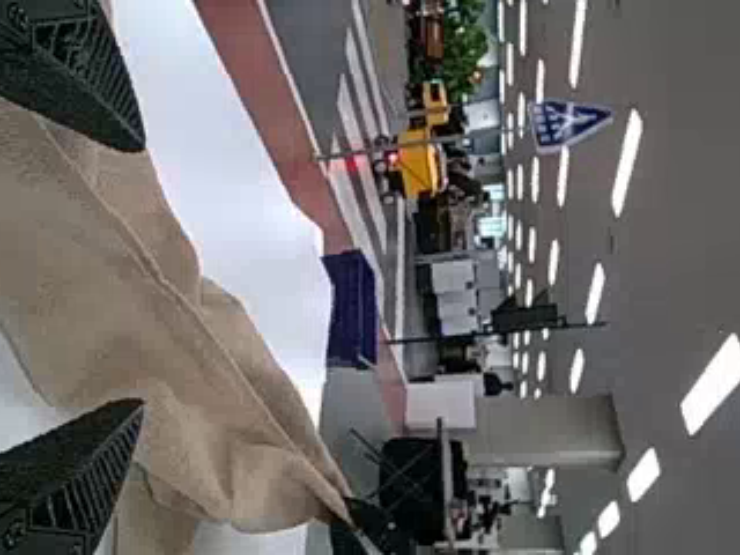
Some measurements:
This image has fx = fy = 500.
Question: Distance of the towel located at (116, 290) from the lens?
Answer: Approx. 0.31 m.

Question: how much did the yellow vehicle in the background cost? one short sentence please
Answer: i can't tell its price from the photo.

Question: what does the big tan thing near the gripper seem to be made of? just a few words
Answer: some kind of soft fabric

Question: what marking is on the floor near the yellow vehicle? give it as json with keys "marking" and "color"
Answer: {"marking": "stripes like a crosswalk", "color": "white"}

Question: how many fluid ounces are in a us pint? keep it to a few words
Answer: 16 fluid ounces

